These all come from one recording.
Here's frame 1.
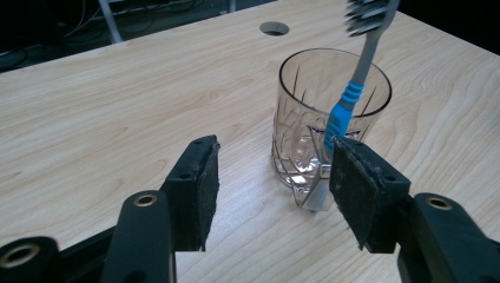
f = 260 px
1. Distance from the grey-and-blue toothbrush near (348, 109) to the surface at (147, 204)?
Roughly 108 millimeters in a straight line.
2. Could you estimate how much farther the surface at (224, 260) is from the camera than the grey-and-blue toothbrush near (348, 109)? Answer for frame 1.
The surface at (224, 260) is 62 millimeters farther back.
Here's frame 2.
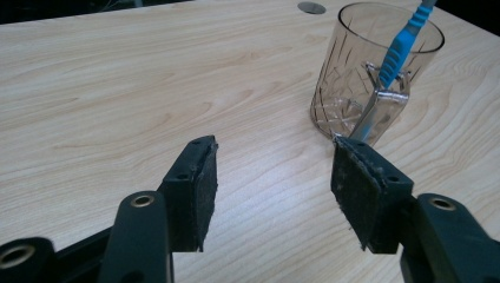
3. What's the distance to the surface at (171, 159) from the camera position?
Looks like 217 millimeters.
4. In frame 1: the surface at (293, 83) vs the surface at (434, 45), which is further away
It would be the surface at (434, 45).
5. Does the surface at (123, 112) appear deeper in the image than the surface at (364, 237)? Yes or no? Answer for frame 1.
yes
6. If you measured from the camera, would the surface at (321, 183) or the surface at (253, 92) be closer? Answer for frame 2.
The nearer one is the surface at (321, 183).
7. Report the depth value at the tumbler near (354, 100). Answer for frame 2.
I'd say 205 millimeters.
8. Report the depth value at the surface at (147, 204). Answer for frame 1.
About 65 millimeters.
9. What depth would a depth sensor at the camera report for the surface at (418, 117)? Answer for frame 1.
About 301 millimeters.
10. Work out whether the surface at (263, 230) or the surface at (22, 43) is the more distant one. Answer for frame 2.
The surface at (22, 43) is the farther one.
